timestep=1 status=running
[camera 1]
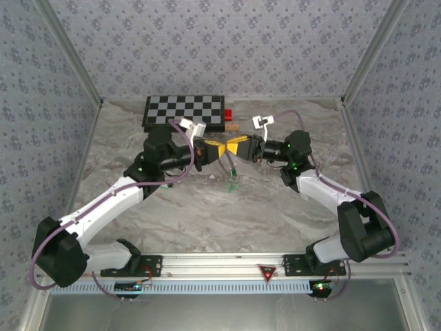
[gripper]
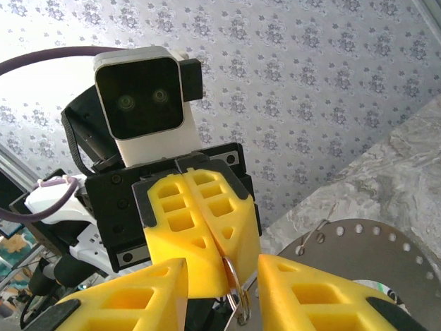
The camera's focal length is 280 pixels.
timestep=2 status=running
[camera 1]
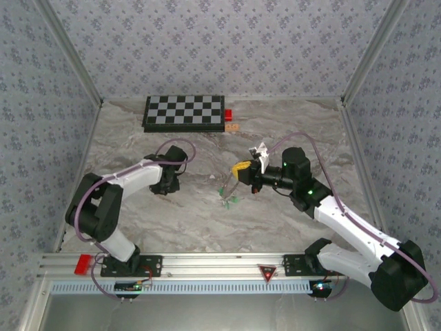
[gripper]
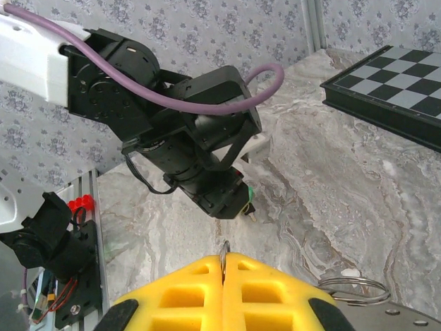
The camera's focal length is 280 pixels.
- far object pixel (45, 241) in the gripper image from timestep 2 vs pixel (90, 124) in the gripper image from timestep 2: pixel (90, 124) in the gripper image from timestep 2
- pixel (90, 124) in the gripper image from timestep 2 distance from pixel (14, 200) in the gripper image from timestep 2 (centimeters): 35.9
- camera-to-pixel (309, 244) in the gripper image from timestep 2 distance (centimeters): 35.7
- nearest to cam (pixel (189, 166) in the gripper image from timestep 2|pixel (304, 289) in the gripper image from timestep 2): pixel (304, 289) in the gripper image from timestep 2
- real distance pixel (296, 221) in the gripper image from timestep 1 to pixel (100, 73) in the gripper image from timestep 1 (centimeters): 61.0
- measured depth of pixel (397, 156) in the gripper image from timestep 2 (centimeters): 41.0
